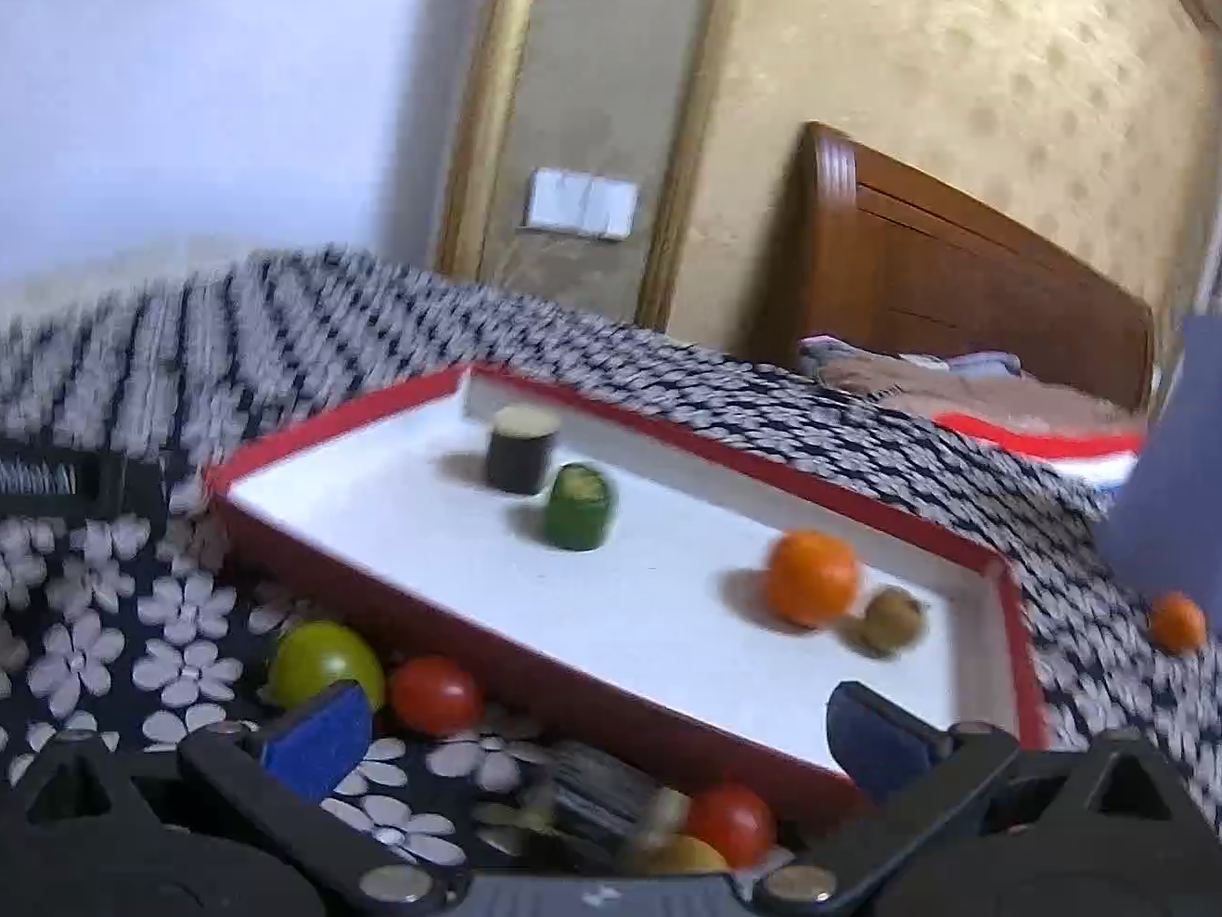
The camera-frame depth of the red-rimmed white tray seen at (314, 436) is 12 inches.
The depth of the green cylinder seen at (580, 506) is 12 inches.
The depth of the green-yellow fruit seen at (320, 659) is 7 inches.
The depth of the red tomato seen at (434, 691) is 8 inches.
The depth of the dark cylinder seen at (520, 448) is 13 inches.
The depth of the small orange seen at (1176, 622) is 13 inches.
